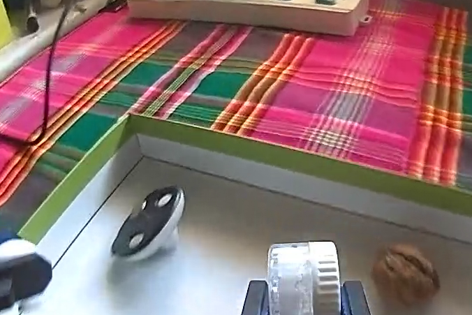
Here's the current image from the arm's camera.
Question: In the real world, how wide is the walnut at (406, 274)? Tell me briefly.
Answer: A grasp on the walnut at (406, 274) requires a jaw opening of about 1.1 inches.

